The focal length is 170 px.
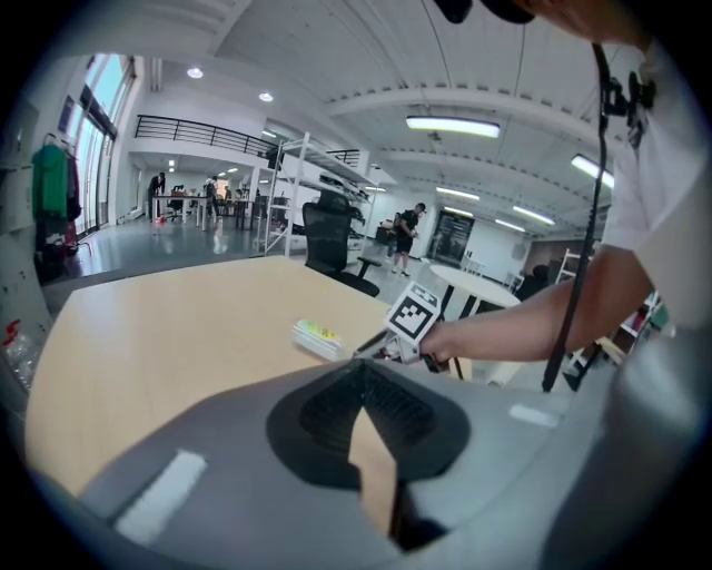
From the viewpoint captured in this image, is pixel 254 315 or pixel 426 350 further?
pixel 254 315

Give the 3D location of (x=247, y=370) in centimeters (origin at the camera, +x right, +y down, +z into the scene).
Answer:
(-20.6, 17.4, 26.0)

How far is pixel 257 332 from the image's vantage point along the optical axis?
0.36 m

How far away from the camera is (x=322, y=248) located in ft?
4.12

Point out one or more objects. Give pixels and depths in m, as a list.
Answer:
- bottle (316, 336): 0.342 m

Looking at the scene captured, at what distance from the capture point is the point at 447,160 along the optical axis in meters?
2.65

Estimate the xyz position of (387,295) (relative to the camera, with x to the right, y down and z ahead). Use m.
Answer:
(0.467, 0.254, 2.463)

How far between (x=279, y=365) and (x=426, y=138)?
357.4cm

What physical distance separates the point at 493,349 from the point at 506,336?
2.9 centimetres

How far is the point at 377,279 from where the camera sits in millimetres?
3051

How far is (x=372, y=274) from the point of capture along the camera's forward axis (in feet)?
10.80

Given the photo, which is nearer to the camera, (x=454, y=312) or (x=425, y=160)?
(x=454, y=312)

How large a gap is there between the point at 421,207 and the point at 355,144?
73.44 inches

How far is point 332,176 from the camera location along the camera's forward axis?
7.234 feet

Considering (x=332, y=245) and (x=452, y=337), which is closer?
(x=452, y=337)

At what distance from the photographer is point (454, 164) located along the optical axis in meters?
2.62

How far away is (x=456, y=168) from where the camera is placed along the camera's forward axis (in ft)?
9.95

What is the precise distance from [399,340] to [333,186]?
2.48m
